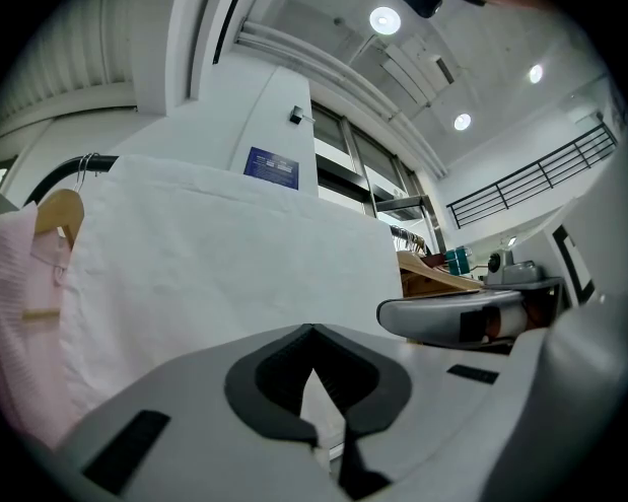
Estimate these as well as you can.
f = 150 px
Estimate depth: the cloth near 220,257. -> That's 149 mm.
Find how much deeper point 425,187 is than point 191,166 in this image. -> 3415 mm behind.
camera to point 396,186 distance pls -> 2841 mm from the camera.
Guess how far point 230,357 is from the lens. -> Estimated at 60 mm.
Which has the lower depth value, point 224,124 or point 223,199? -> Point 223,199 is closer to the camera.
How far does the camera sit from point 396,303? -> 101 mm.
Tell me how far it is between the cloth near 220,257 and point 223,199. -> Somewhere around 74 mm.
